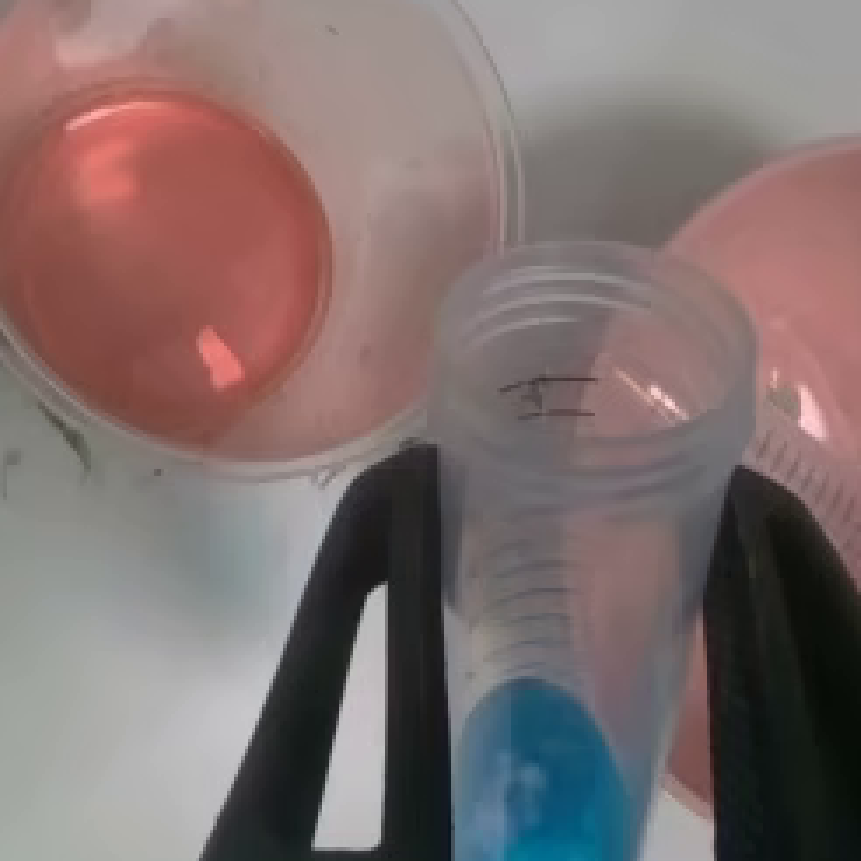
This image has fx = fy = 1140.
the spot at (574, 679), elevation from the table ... 15.3 cm
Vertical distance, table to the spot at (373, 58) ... 0.0 cm
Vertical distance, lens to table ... 26.2 cm
